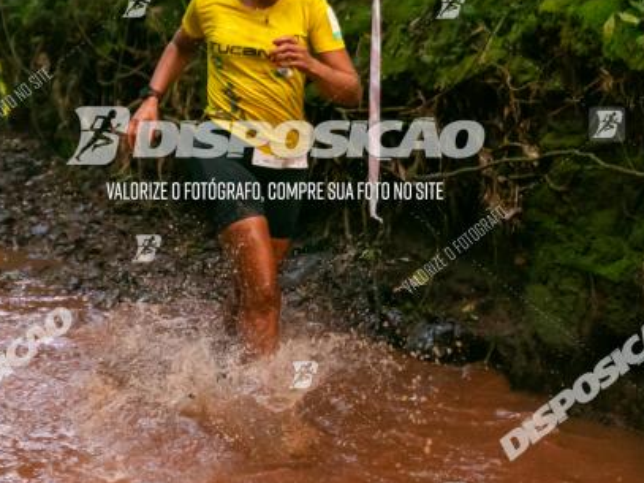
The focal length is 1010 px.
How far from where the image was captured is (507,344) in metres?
5.58

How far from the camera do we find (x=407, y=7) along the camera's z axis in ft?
21.7

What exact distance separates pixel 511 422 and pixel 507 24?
233 centimetres

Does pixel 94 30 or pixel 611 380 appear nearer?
pixel 611 380

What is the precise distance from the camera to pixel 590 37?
536 cm

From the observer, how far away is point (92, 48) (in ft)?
30.3

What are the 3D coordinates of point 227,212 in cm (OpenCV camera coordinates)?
(-44, -13, 467)

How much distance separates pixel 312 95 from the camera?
671 cm

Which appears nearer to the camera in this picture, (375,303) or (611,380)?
(611,380)

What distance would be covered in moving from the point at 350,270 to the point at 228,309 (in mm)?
1358

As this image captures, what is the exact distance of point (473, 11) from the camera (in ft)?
20.2

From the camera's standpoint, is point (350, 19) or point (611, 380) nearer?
point (611, 380)

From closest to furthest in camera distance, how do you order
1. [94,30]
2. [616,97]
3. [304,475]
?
[304,475] < [616,97] < [94,30]

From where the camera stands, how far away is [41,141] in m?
10.2

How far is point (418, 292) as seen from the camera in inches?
241

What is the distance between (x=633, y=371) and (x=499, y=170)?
1374 mm

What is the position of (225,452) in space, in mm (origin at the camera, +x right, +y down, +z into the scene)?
(-432, 935, 4556)

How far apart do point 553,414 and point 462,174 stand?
158 centimetres

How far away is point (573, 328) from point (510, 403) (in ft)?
1.69

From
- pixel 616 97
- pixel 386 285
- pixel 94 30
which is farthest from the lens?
pixel 94 30

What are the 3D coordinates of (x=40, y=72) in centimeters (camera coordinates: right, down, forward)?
(-285, -171, 1000)

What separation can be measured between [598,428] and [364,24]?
3.12 metres

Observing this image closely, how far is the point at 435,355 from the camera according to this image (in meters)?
5.73
